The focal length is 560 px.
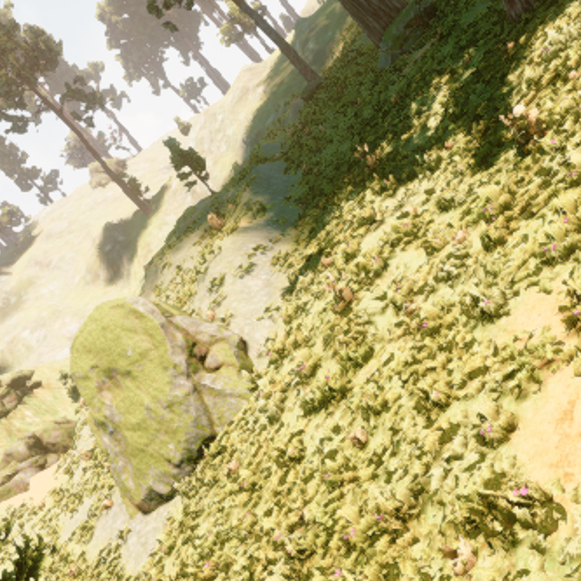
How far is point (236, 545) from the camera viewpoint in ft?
34.1

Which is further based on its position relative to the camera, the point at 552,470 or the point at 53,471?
the point at 53,471

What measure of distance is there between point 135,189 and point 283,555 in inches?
1936

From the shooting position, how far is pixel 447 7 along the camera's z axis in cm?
2224

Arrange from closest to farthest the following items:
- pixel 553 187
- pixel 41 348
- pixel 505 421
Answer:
pixel 505 421, pixel 553 187, pixel 41 348

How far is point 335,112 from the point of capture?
25.0m

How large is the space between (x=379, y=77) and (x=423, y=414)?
1942cm

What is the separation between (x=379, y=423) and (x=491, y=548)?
3.94m

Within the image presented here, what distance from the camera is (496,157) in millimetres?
11501

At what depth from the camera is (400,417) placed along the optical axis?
8.43 m

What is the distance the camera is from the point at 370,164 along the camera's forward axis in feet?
53.6

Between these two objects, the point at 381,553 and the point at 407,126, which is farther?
the point at 407,126

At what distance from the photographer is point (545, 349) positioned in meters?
6.55

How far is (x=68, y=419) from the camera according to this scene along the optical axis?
122ft

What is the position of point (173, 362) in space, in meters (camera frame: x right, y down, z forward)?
(-3.03, 1.95, 14.65)

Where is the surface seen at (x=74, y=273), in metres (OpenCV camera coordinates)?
(-21.44, -1.31, 57.62)

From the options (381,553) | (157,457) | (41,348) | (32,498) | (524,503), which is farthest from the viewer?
(41,348)

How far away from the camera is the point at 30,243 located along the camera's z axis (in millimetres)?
71643

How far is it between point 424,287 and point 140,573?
10.1 meters

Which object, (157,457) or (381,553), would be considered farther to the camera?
(157,457)

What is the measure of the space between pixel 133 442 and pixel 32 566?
3.73 meters

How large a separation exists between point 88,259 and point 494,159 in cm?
5025

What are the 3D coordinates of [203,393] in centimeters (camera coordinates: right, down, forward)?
(-225, 275, 1443)
